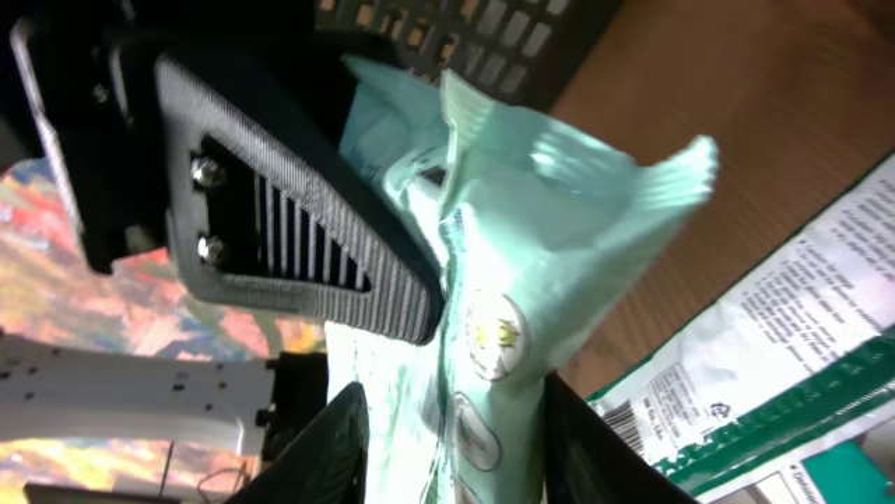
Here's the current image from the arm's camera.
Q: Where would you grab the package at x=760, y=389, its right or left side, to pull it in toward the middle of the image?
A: Left
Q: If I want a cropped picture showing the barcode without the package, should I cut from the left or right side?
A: Right
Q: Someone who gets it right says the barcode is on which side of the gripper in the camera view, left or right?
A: Right
